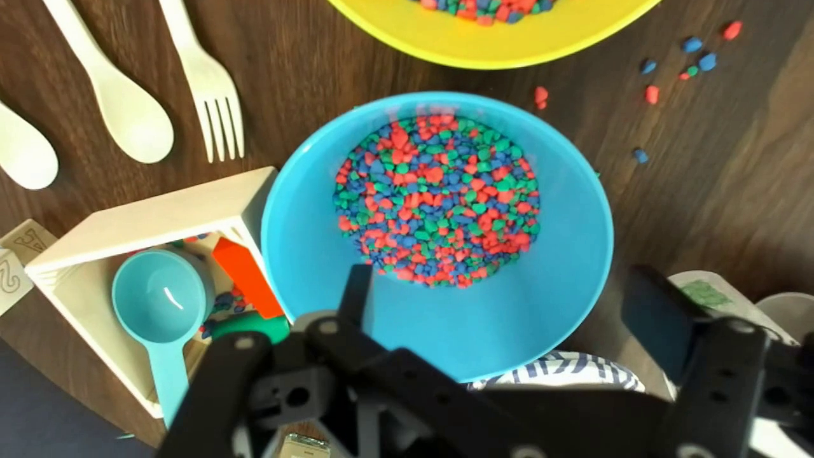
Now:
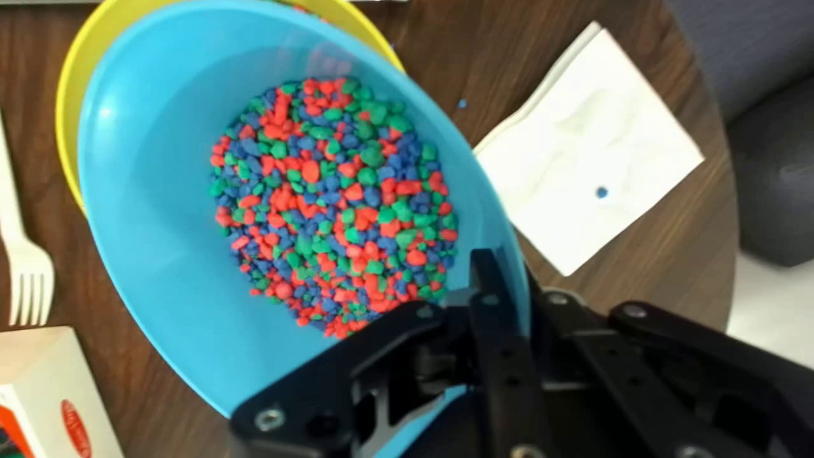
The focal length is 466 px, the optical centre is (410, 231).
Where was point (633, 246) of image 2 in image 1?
out of view
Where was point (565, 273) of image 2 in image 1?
out of view
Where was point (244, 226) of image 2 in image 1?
out of view
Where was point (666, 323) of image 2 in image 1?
on the gripper
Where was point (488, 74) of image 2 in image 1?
out of view
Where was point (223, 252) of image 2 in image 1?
out of view
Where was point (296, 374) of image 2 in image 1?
on the gripper
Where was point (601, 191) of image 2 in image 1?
out of view
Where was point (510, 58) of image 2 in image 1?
out of view
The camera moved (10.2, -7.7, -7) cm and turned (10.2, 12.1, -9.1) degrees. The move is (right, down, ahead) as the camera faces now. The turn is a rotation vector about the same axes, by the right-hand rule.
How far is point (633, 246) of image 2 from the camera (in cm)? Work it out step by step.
Match in image 1: out of view, so can't triangulate
Depth ≈ 34.7 cm
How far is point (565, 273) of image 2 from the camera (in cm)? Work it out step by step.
Match in image 1: out of view, so can't triangulate
Depth ≈ 35.1 cm
